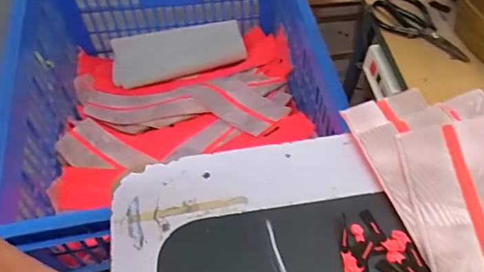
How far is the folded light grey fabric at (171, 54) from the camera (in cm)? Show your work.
Opposite edges: (111, 66), (243, 41)
Physical size ≈ 40.3 cm
Size in the image = √((243 - 111)² + (66 - 41)²) = 134 px
Focal length ≈ 440 px
Distance from the camera = focal length × physical size / size in the image = 440 × 40.3 / 134 = 132.3 cm
